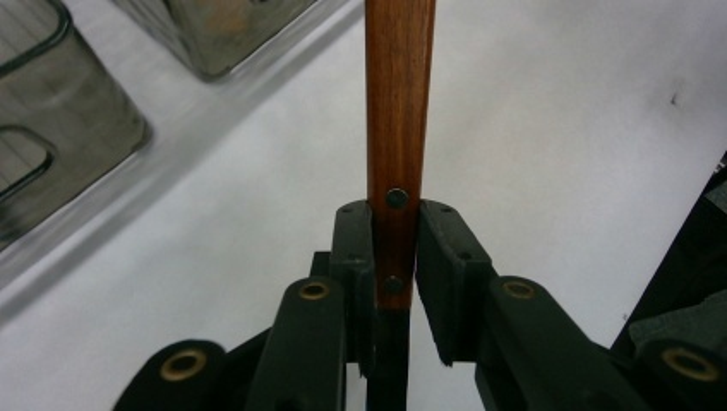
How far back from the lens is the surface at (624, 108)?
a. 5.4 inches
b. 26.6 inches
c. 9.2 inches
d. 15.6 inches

c.

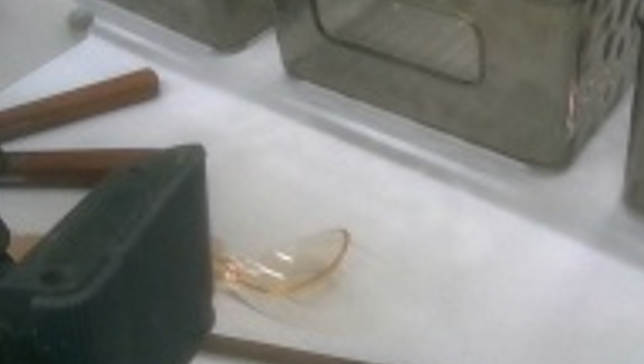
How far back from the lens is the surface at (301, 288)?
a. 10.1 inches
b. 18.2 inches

a.

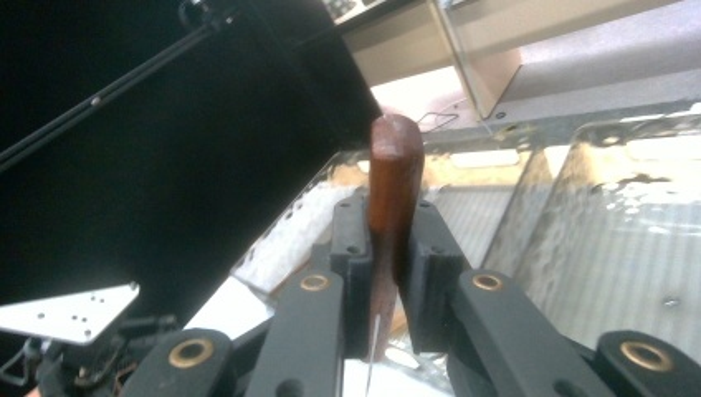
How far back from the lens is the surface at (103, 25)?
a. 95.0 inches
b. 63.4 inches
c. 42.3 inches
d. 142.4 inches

c.

